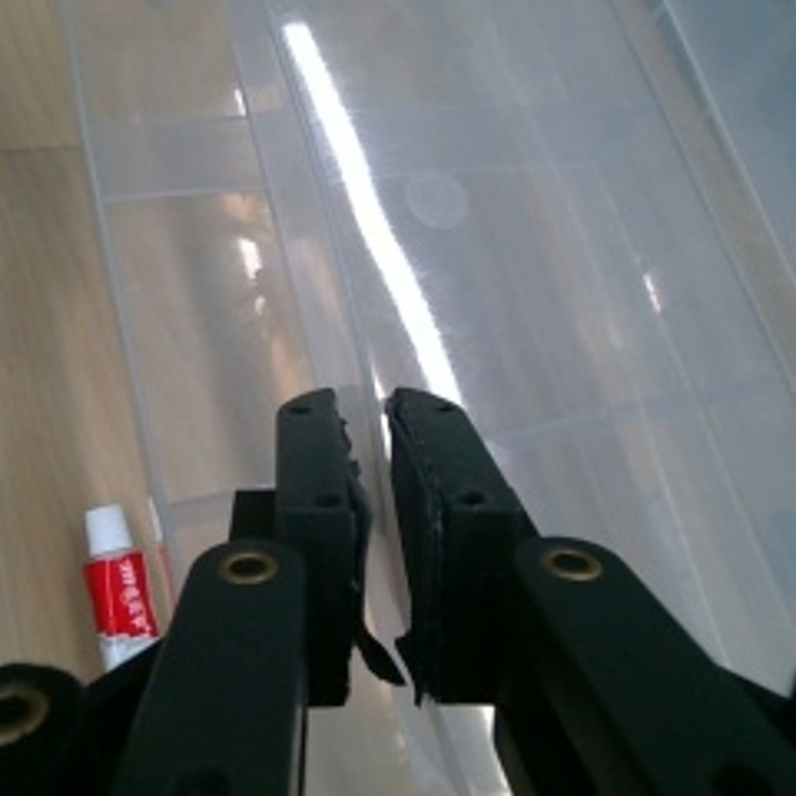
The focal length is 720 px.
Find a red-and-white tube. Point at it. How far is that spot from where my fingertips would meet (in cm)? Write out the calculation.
Where the fingertips would meet: at (360, 453), depth ≈ 11.2 cm
Red-and-white tube: at (117, 582), depth ≈ 24.0 cm
Ahead = object depth - fingertip depth = 24.0 - 11.2 = 12.8 cm
Right of the fingertips ≈ -7.1 cm
Down from the fingertips ≈ 5.3 cm
Distance = √(ahead² + right² + down²) = √(12.8² + (-7.1)² + 5.3²) = 15.6 cm
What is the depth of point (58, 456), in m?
0.27
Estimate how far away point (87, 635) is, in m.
0.26
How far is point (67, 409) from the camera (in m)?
0.28
